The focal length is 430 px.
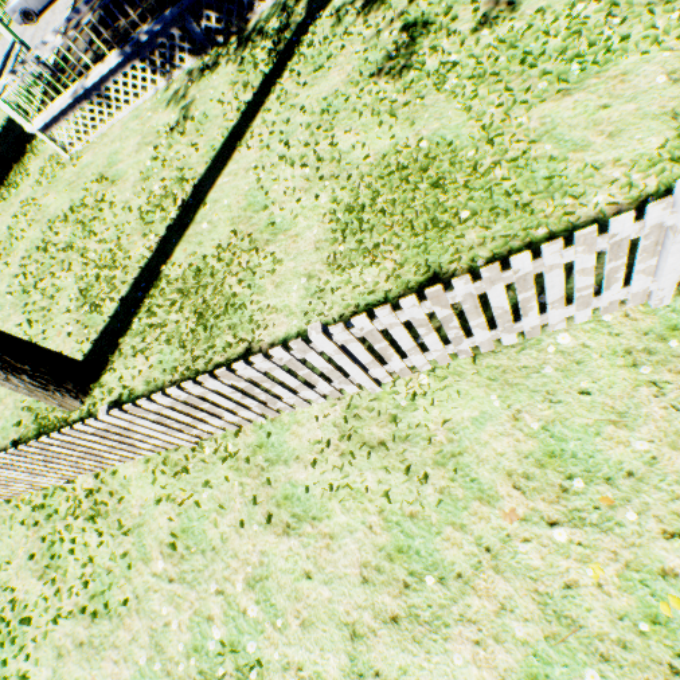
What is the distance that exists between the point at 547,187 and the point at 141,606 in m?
6.42

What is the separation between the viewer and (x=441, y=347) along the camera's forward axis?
3904 millimetres

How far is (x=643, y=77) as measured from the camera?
4.85 m

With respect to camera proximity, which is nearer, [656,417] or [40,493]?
[656,417]

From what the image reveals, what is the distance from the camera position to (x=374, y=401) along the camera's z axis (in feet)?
14.9

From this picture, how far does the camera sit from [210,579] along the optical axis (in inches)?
174

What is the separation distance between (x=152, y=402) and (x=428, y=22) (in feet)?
22.1

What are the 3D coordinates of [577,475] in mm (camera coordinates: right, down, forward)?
(1862, 1082, 3509)

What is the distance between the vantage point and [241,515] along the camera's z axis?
15.1 ft

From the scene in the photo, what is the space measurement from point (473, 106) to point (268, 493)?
5.32 meters

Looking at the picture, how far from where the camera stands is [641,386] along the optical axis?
3.61 m

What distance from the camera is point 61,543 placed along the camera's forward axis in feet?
18.3

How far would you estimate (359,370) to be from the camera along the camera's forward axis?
4.07m

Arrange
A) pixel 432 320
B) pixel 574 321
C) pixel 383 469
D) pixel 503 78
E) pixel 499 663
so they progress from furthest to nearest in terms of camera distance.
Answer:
pixel 503 78 > pixel 432 320 > pixel 383 469 > pixel 574 321 > pixel 499 663

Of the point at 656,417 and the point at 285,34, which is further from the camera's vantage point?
the point at 285,34

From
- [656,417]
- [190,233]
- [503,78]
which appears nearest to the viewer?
[656,417]

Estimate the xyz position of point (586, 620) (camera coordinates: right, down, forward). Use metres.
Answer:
(1.74, 2.00, 3.09)

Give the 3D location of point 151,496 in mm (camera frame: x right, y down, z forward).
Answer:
(-2457, 2037, 5279)

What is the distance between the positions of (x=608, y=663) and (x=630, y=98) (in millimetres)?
5122

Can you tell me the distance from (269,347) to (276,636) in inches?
125

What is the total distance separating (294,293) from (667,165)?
3.98m

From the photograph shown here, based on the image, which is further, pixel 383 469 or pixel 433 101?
pixel 433 101

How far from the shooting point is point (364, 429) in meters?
4.44
